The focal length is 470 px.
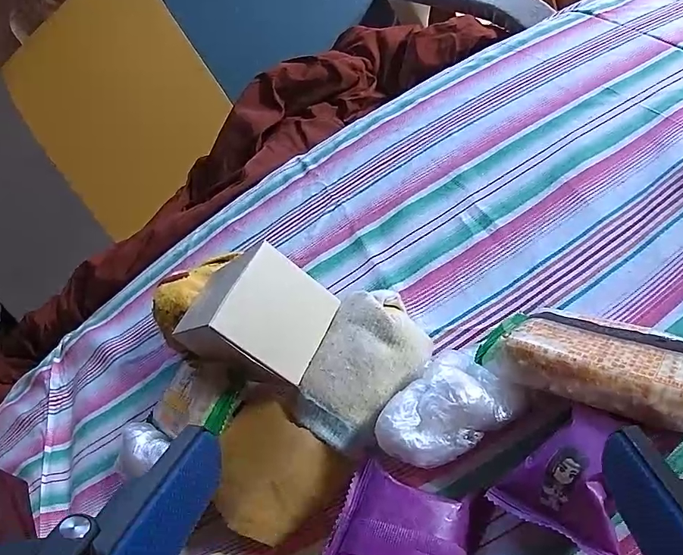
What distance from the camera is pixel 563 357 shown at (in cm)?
15.9

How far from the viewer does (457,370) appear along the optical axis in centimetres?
18.2

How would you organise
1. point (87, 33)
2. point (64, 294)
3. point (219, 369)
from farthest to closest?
point (87, 33) > point (64, 294) > point (219, 369)

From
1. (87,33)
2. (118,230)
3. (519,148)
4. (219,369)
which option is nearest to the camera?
(219,369)

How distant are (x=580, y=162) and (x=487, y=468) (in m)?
0.204

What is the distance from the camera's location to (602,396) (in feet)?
0.487

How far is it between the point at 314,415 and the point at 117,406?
0.742 ft

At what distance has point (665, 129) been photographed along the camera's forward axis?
0.248 meters

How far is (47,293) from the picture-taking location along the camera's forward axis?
965mm

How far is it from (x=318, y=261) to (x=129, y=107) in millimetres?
723

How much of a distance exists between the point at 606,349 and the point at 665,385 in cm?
3.0

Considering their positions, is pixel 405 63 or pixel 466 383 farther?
pixel 405 63

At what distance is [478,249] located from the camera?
0.876 ft

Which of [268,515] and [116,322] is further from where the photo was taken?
[116,322]

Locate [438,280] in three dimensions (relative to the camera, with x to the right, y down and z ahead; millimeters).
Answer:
(56, 2, 268)

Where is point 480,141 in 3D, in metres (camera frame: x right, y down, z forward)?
(0.103, -0.104, 0.329)

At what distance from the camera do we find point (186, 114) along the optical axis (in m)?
0.856

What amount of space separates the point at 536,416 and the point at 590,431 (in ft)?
0.140

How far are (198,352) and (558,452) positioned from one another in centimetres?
20.5

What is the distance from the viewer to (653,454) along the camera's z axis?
0.080 meters

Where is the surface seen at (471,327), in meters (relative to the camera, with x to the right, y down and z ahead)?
(0.068, 0.026, 0.236)

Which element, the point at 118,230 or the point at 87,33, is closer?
the point at 87,33

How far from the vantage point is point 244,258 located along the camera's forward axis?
0.232 metres
